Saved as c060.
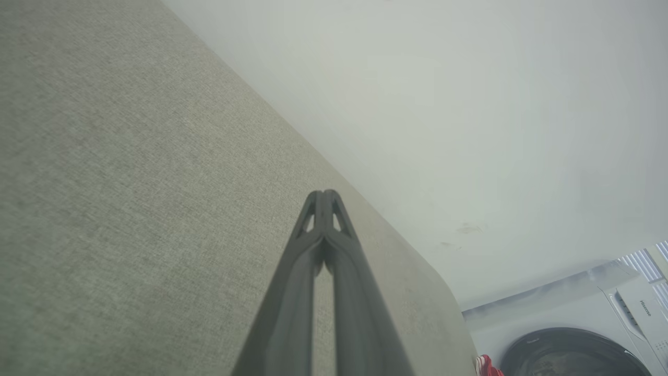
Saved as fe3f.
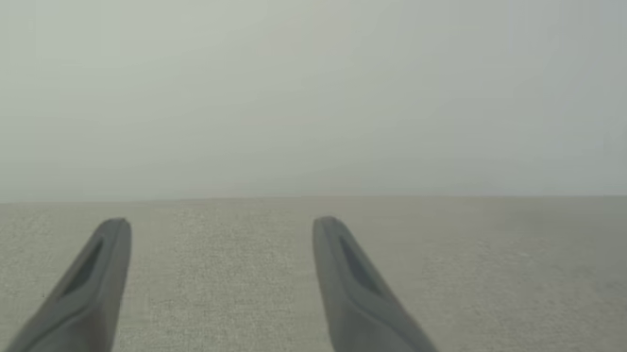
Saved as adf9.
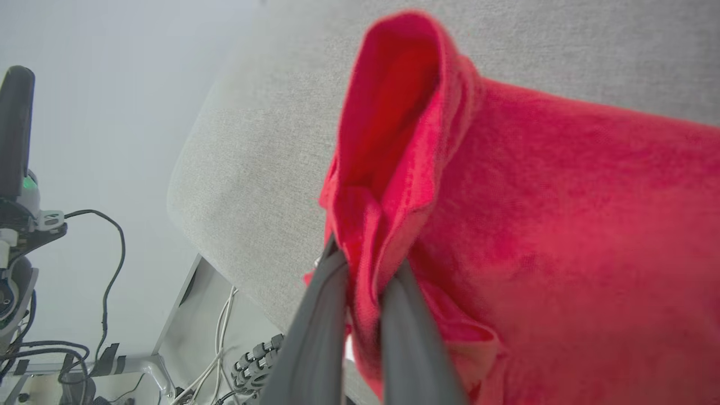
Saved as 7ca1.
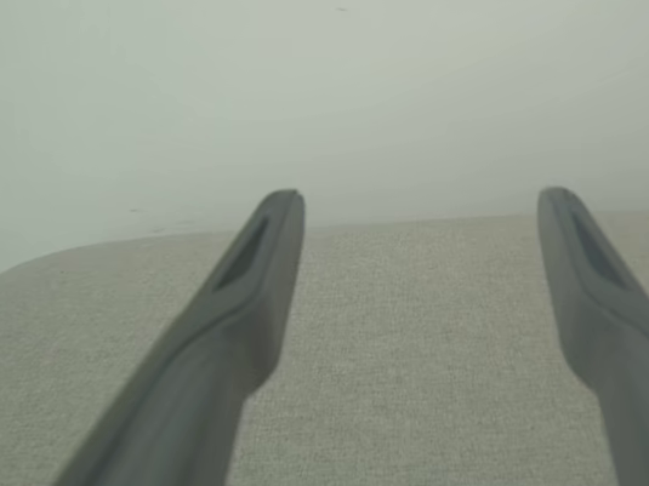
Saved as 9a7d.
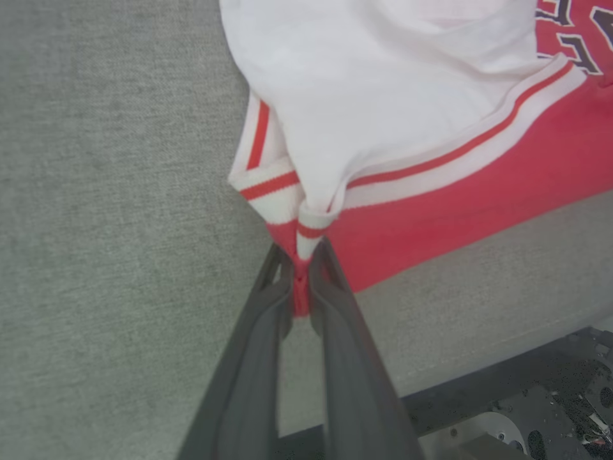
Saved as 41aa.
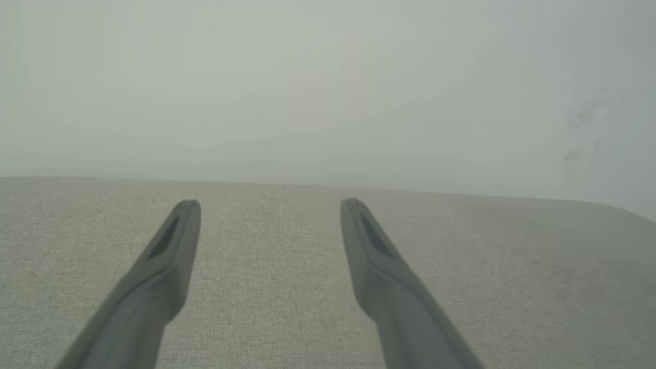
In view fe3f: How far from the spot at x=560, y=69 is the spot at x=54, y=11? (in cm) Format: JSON {"value_cm": 70.8}
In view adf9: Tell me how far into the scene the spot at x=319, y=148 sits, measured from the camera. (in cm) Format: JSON {"value_cm": 26.3}
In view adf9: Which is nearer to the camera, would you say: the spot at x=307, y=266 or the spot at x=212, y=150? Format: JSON {"value": "spot at x=307, y=266"}
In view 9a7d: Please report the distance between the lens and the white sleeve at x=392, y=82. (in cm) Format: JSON {"value_cm": 13.8}
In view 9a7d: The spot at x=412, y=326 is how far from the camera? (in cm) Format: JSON {"value_cm": 15.0}
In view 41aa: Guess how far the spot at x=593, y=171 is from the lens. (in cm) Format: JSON {"value_cm": 87.9}
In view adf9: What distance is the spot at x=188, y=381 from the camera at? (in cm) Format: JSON {"value_cm": 88.1}
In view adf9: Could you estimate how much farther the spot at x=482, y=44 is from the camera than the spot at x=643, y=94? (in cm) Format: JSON {"value_cm": 6.3}
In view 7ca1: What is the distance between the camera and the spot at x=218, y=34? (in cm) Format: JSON {"value_cm": 66.0}
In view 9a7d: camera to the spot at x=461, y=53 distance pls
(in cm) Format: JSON {"value_cm": 14.1}
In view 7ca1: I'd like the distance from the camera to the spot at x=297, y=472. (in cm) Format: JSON {"value_cm": 30.1}
